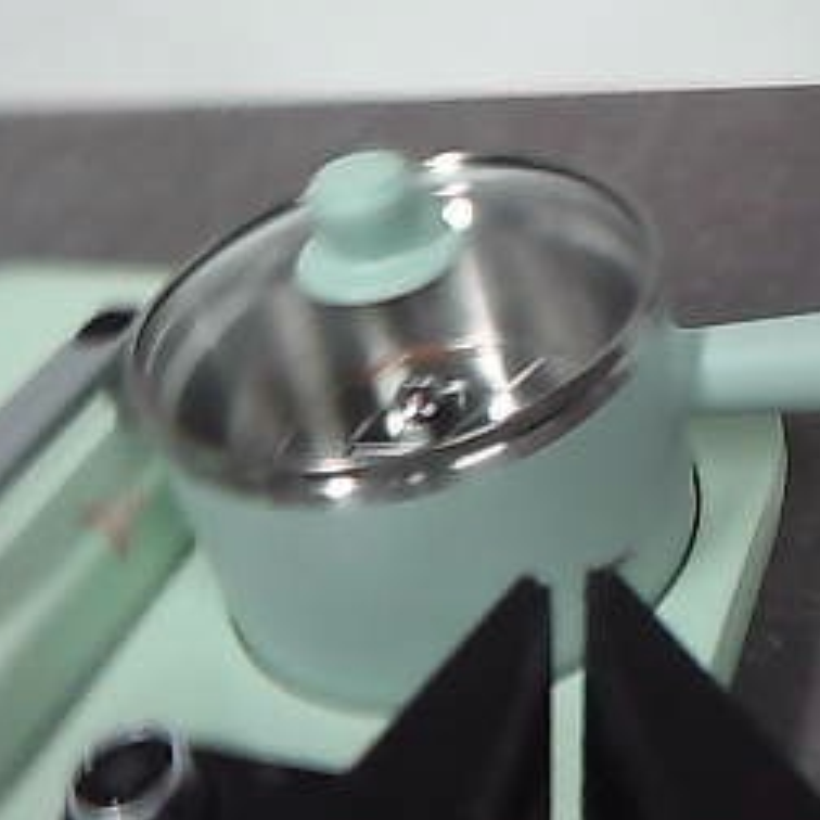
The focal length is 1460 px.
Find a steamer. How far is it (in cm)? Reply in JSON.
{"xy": [421, 554], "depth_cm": 37.6}
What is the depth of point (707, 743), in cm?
9.1
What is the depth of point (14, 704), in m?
0.42
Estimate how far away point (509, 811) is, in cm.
9.1
